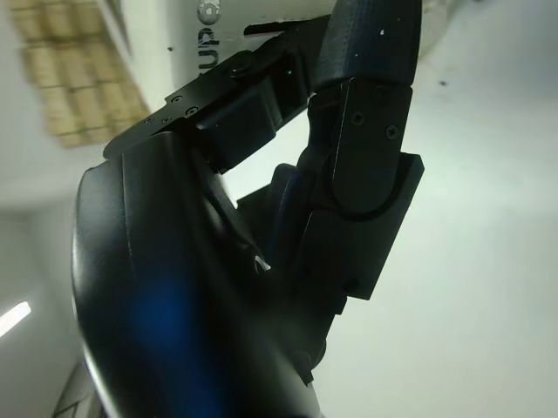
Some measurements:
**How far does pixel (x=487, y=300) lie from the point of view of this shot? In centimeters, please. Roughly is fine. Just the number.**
20

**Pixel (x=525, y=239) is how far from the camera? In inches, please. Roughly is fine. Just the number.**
7

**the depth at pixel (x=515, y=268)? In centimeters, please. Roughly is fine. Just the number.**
18

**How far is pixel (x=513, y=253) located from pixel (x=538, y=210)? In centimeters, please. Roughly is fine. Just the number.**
4

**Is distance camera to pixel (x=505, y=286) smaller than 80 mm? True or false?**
false

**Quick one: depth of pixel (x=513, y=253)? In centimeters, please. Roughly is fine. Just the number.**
17

